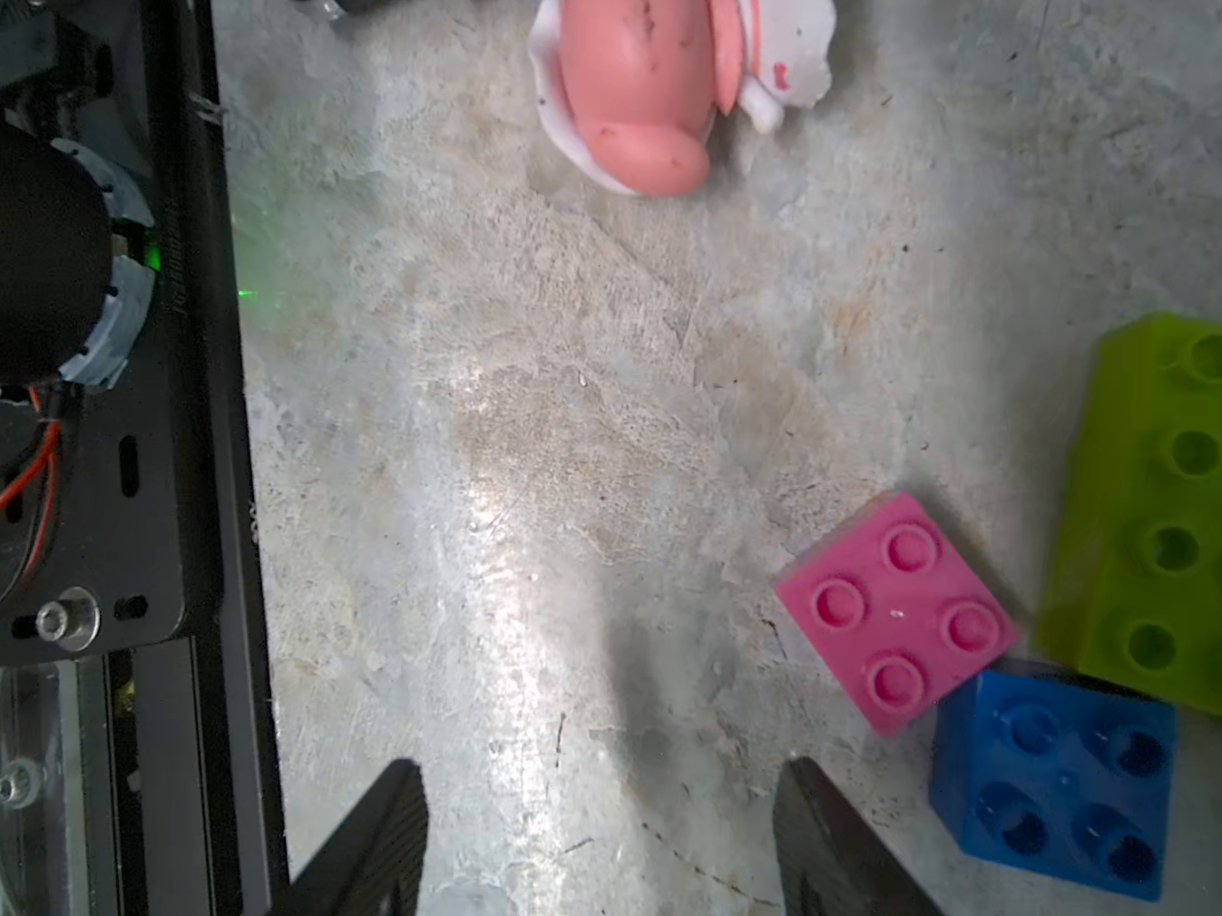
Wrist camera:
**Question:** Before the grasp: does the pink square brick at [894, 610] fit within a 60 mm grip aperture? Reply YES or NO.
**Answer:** YES

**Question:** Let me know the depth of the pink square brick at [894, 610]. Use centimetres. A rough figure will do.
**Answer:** ~11 cm

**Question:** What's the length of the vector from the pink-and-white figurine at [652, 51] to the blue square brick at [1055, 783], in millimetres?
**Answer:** ~146 mm

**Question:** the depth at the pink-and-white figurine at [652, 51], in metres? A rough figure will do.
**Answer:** ~0.12 m

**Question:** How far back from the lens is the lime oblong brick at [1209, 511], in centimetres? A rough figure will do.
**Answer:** ~11 cm

